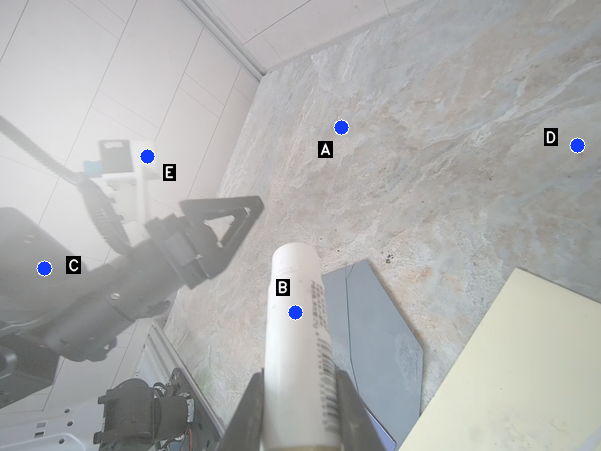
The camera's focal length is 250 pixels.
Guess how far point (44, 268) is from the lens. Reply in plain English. I'd estimate 170 mm.
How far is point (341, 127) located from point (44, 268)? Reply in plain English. It's about 424 mm.
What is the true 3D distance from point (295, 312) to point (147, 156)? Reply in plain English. Somewhere around 201 mm.
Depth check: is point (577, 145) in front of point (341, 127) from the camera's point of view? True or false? True
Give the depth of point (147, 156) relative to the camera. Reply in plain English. I'd say 219 mm.
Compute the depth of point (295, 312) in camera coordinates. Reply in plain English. 92 mm or so.
